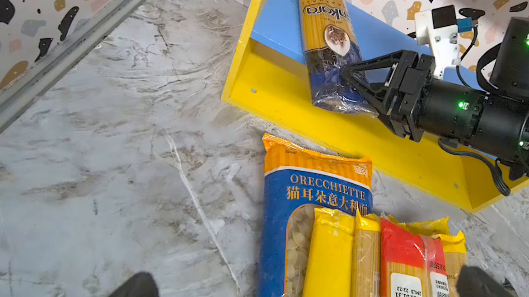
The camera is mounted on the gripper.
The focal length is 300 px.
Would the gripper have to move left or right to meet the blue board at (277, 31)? left
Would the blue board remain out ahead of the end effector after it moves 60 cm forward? no
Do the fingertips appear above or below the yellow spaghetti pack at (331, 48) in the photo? below
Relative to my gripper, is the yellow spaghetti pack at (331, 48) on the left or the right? right
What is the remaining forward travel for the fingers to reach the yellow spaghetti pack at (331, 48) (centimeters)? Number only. 30.7
